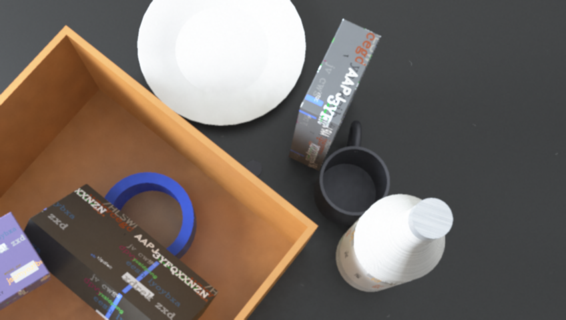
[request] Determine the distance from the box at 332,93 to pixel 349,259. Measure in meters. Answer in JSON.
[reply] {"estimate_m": 0.172}
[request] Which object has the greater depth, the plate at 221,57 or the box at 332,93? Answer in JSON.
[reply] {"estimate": "plate"}
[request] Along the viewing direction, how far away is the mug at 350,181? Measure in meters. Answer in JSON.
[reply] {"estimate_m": 0.883}
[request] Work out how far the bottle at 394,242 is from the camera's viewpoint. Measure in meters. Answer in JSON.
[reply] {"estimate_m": 0.642}
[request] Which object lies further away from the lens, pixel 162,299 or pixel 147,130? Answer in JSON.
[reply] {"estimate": "pixel 147,130"}
